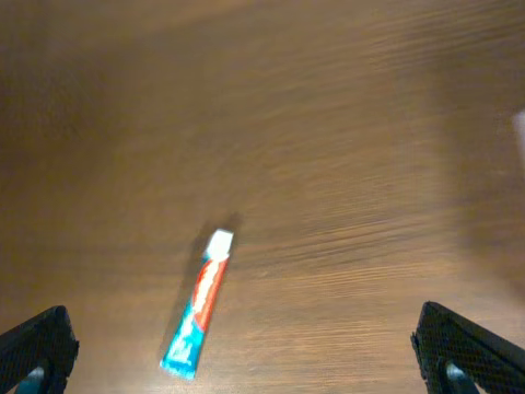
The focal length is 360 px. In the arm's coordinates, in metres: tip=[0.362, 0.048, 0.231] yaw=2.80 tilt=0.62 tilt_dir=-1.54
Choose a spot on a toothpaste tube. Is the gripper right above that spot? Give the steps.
Toothpaste tube: pixel (179, 360)
Spot straight below the gripper: (311, 264)
Error right in the picture ≈ -0.120 m
Error up in the picture ≈ -0.093 m
Picture right, in the arm's axes = (cos(yaw), sin(yaw)) = (cos(2.80), sin(2.80)) = (-0.942, 0.335)
Picture up, in the arm's axes = (-sin(yaw), cos(yaw)) = (-0.335, -0.942)
Move = error right × picture right + error up × picture up = -0.120 × (-0.942, 0.335) + (-0.093) × (-0.335, -0.942) = (0.144, 0.047) m
Goal = tip + move = (0.362, 0.048) + (0.144, 0.047) = (0.506, 0.095) m
Length of the move = √(0.144² + 0.047²) = 0.151 m
Lined up (within 0.02 m)? 0.151 ≥ 0.02, so no
